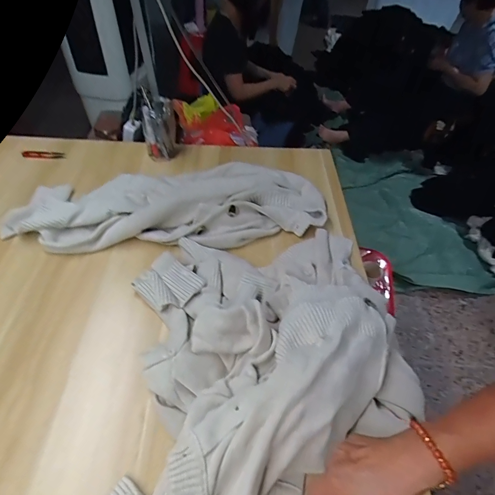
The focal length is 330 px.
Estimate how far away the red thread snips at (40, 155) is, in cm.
94.0
